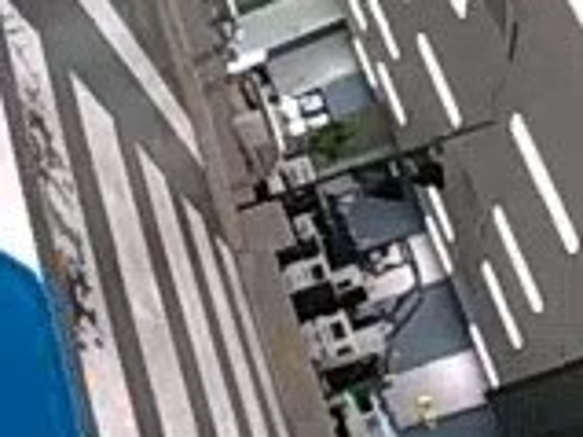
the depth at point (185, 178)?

approx. 602.3 cm

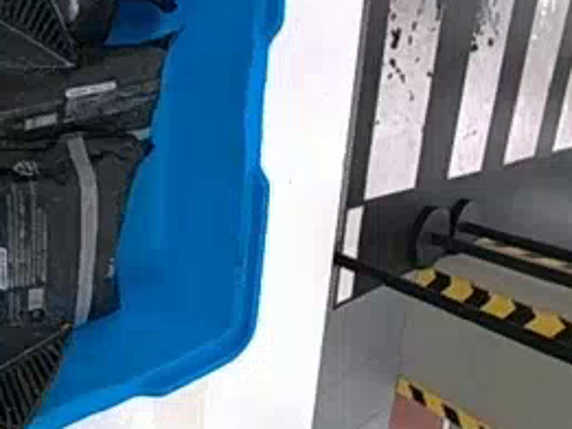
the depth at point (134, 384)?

approx. 25.8 cm

